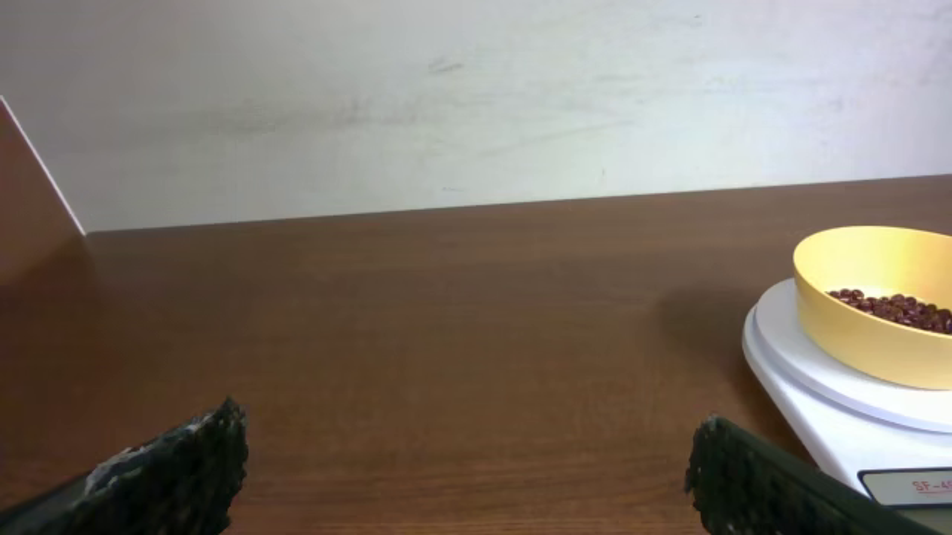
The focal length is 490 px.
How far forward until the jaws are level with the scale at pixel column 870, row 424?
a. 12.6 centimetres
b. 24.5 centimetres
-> a
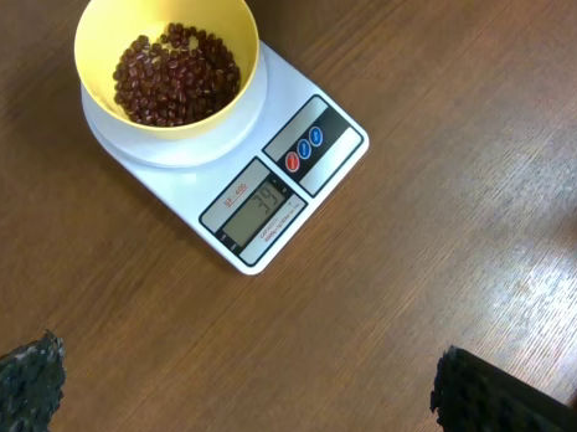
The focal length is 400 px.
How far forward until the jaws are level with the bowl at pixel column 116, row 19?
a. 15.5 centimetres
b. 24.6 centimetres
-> b
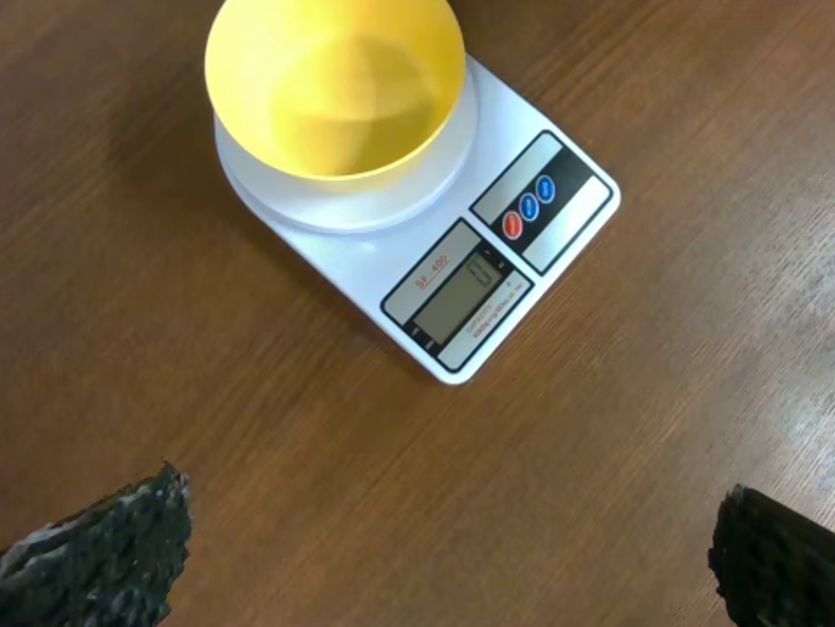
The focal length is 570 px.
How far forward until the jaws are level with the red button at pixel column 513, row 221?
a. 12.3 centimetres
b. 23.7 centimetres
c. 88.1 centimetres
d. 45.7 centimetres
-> b
